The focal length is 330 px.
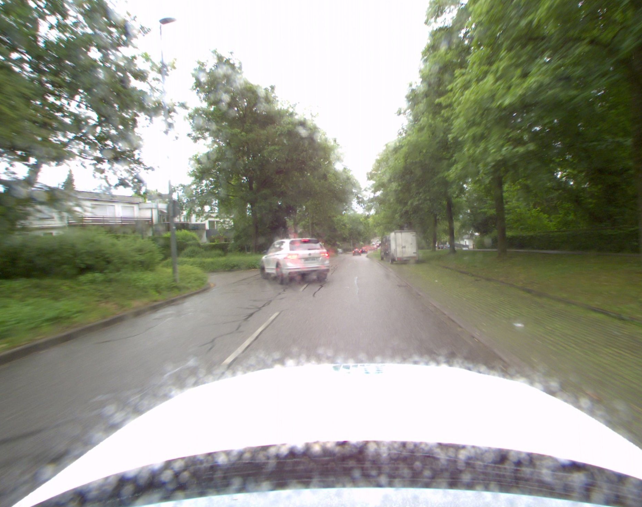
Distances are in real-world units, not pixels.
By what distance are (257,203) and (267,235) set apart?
6086 mm

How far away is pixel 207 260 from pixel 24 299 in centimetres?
1617

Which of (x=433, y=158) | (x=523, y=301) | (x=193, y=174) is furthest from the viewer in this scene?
(x=193, y=174)

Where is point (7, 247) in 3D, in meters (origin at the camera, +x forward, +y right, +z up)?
(9.91, -8.32, 0.20)

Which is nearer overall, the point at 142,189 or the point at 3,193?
the point at 3,193

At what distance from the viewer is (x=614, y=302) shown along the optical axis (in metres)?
5.79

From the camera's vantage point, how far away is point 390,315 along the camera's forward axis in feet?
21.8

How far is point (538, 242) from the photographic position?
60.3 ft

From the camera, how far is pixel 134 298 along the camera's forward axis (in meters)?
9.43

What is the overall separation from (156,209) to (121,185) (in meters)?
31.7

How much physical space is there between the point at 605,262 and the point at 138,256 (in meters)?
14.9

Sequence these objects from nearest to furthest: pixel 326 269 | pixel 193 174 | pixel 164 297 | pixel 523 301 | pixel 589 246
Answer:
pixel 523 301 → pixel 164 297 → pixel 326 269 → pixel 589 246 → pixel 193 174

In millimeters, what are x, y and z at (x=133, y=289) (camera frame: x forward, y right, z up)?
(9981, -5133, -946)

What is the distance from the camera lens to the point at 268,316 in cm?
691

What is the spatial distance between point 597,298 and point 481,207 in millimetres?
27027

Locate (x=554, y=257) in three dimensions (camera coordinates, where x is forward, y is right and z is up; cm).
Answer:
(1166, 874, -14)

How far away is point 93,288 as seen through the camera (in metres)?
9.25

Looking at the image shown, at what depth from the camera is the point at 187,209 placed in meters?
28.2

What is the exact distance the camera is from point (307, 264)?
460 inches

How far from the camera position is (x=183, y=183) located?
27.1m

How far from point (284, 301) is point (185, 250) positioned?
800 inches

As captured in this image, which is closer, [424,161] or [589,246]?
[424,161]

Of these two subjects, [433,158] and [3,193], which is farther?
[433,158]
